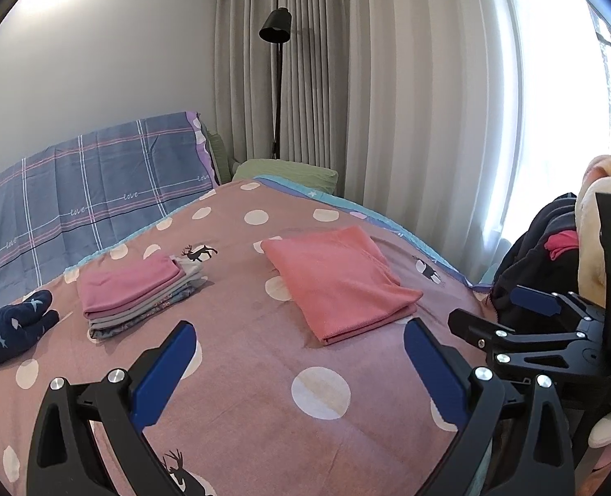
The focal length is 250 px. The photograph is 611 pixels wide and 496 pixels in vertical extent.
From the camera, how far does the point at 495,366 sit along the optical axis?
0.254 feet

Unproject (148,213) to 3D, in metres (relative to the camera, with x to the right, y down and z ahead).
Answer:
(-0.655, -0.144, 0.902)

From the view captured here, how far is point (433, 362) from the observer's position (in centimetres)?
8.0

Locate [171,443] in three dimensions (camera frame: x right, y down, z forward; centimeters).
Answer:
(-14.7, 21.6, 18.4)

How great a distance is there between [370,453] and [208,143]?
135.8 cm

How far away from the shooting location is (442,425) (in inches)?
8.53

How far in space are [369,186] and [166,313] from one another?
0.920 metres

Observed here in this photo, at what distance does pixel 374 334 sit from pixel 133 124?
1.293m

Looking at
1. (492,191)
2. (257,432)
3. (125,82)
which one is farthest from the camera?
(125,82)

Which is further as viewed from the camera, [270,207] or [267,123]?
[267,123]

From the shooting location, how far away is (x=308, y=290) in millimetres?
362

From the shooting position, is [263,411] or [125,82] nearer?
[263,411]

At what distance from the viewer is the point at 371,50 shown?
73.9 cm

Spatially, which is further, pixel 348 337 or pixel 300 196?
pixel 300 196

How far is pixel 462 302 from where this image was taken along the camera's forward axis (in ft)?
1.485

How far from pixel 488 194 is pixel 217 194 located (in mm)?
988

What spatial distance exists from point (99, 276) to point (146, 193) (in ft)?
2.302

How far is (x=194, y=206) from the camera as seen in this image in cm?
82.5

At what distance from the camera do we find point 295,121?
1075 millimetres

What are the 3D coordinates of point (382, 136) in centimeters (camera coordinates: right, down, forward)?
(31.2, -45.1, 91.5)

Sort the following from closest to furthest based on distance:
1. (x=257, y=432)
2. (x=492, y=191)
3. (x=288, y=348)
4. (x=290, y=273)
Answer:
(x=257, y=432)
(x=288, y=348)
(x=290, y=273)
(x=492, y=191)

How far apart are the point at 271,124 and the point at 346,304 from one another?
1.150 meters

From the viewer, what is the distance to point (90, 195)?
0.732 m
